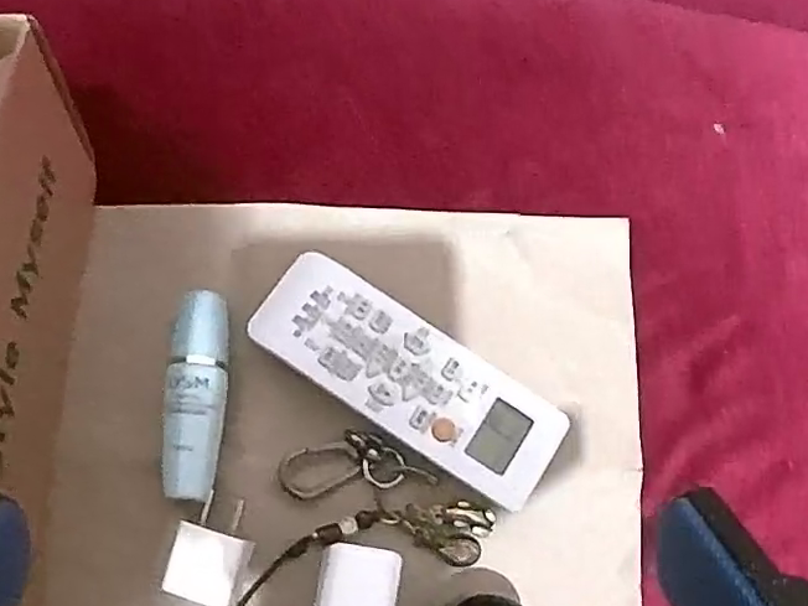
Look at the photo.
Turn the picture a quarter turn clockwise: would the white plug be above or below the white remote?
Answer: Above.
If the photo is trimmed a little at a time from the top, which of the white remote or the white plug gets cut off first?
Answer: The white remote.
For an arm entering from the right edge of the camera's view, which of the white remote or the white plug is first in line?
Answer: The white remote.
